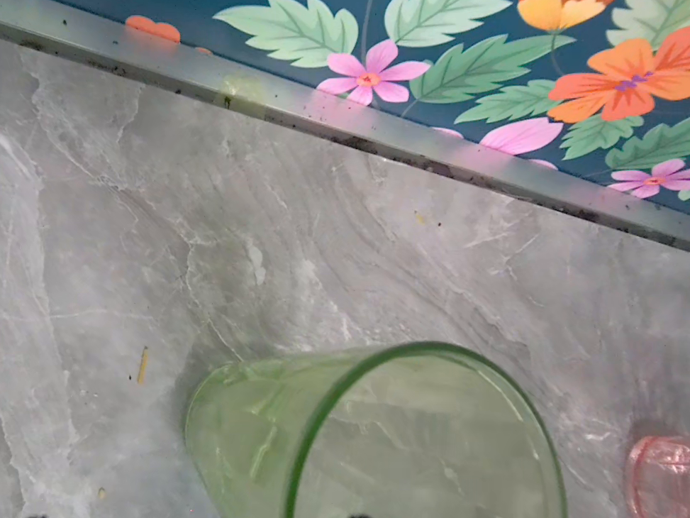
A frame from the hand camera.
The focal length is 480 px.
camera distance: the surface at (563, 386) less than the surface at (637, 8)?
no
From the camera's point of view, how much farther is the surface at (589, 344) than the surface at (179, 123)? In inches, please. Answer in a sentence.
The camera's distance to the surface at (589, 344) is greater than its distance to the surface at (179, 123) by 5.6 inches.
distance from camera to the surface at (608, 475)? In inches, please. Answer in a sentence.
The distance between the lens and the surface at (608, 475) is 15.0 inches.
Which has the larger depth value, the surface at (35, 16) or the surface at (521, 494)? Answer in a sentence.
Of the surface at (35, 16) and the surface at (521, 494), the more remote from the camera is the surface at (35, 16).
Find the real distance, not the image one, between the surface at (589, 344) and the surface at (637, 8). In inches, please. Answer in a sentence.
The vector from the surface at (589, 344) to the surface at (637, 8) has a length of 8.0 inches.
